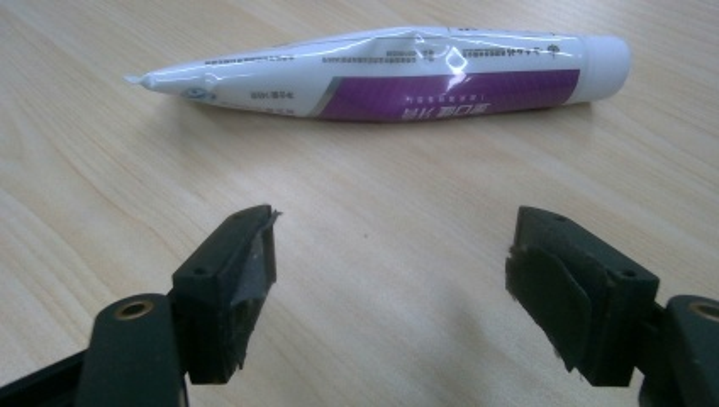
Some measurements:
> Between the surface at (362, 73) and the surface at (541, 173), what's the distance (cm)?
8.3cm
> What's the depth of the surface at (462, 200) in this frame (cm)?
14.2cm
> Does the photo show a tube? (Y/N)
Y
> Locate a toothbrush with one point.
I'd need a view that shows the toothbrush, and this one doesn't.
